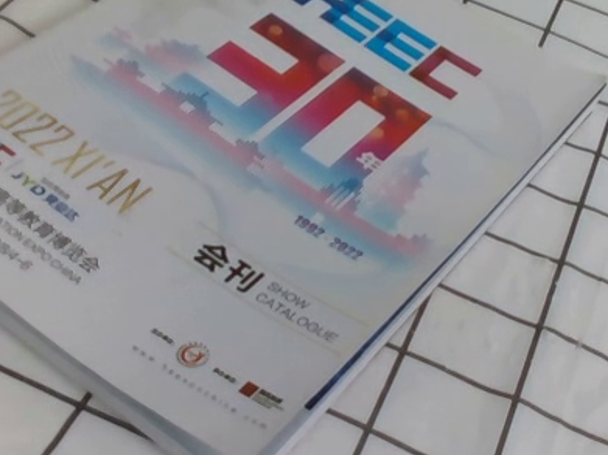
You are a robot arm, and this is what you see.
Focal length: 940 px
1. please estimate depth for the surface at <103, 55>
44.8 centimetres
2. How much distance separates the camera from the surface at <28, 449>?
32.8 centimetres
3. how far is the surface at <297, 278> from the surface at <461, 36> in real life
19.4 centimetres
4. Which is farther from the spot the photo was taken from, the surface at <478, 69> or the surface at <36, 364>?
the surface at <478, 69>
5. Find the distance between the surface at <36, 364> and the surface at <478, 69>.
26.8 centimetres
6. How far does the surface at <297, 278> lie from the point of view of this shot?
37.8 centimetres
7. How far back from the lens is the surface at <361, 204>?
41.2 centimetres
8. How far away does the surface at <461, 36> sit from the point where this was shot?
50.2 centimetres
